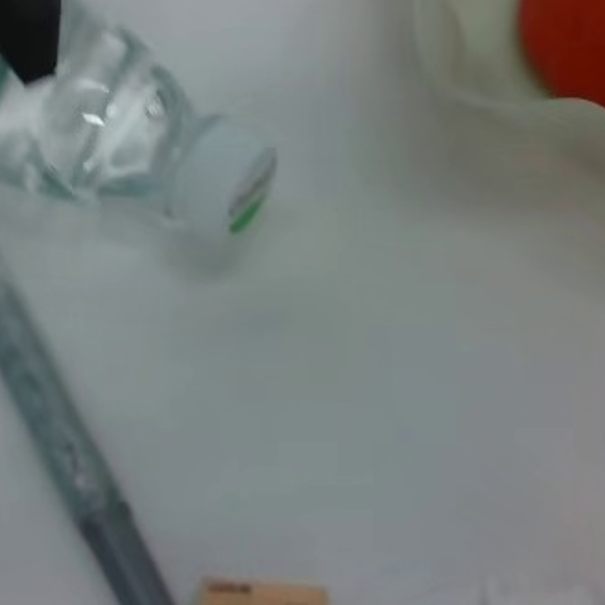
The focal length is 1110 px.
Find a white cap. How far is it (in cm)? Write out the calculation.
Location: (222, 185)
Edges: (193, 233), (251, 132)
Span in pixels = √((251 − 193)² + (233 − 132)²) = 116 px
Actual span ≈ 3.2 cm
Distance from the camera = focal length × actual span ÷ span in pixels = 1110 × 3.2 ÷ 116 = 30.6 cm
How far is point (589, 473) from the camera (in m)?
0.300
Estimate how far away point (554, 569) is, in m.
0.286
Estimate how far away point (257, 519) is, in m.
0.292
